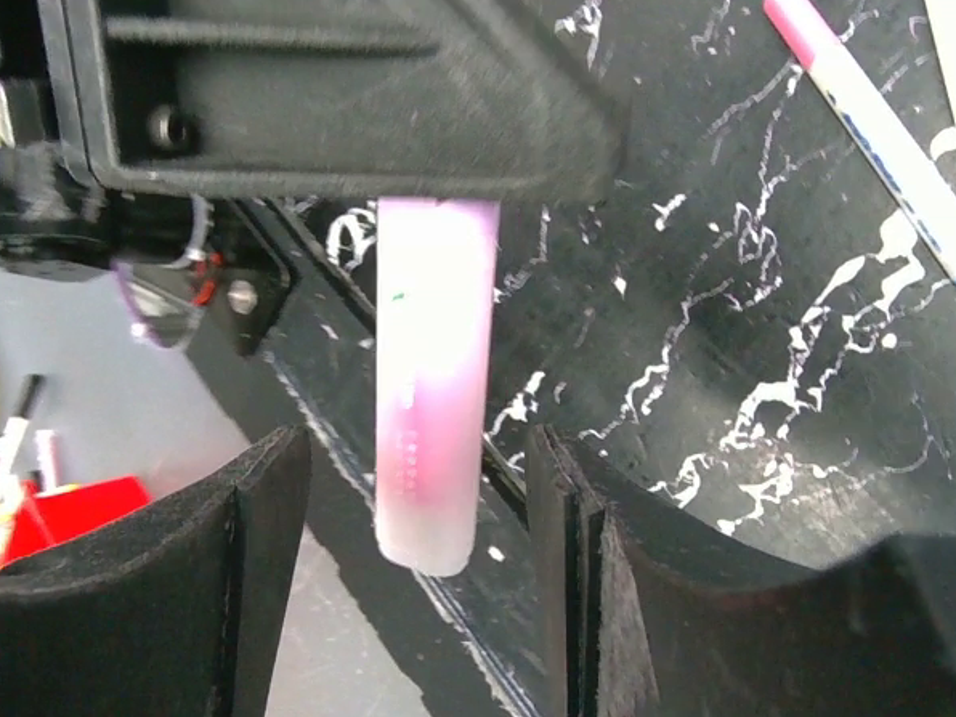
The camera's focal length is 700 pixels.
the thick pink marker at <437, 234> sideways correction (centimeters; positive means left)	-0.5
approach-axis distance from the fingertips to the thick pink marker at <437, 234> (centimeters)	1.5
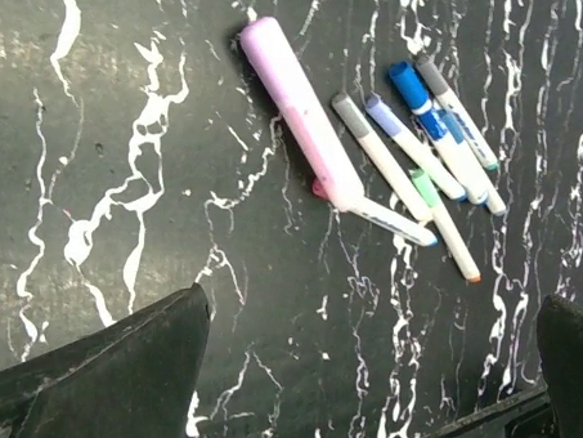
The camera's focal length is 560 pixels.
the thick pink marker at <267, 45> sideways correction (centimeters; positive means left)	5.6
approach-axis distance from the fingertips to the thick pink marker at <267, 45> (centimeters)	17.6
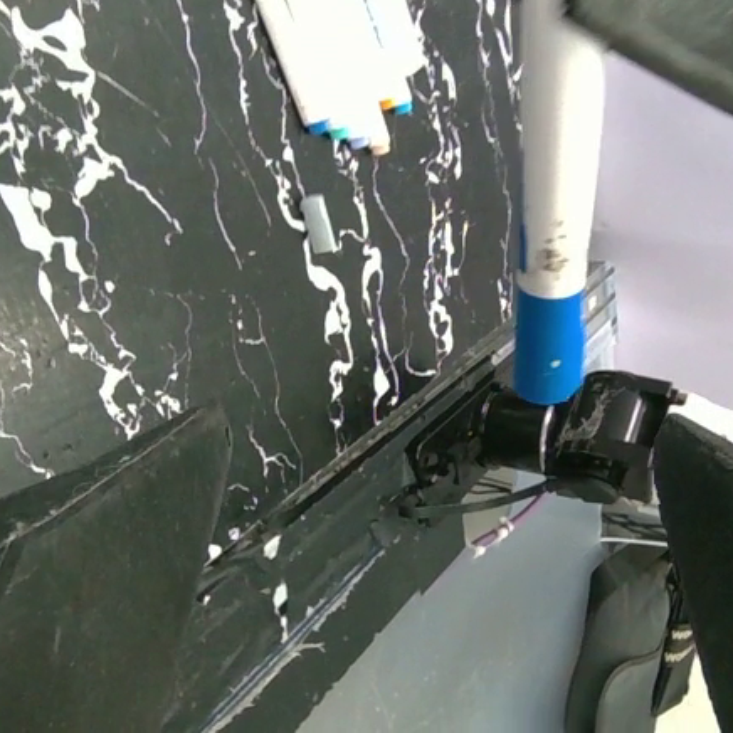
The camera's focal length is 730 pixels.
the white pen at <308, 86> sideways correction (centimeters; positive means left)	7.2
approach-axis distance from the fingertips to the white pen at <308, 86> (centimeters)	26.1
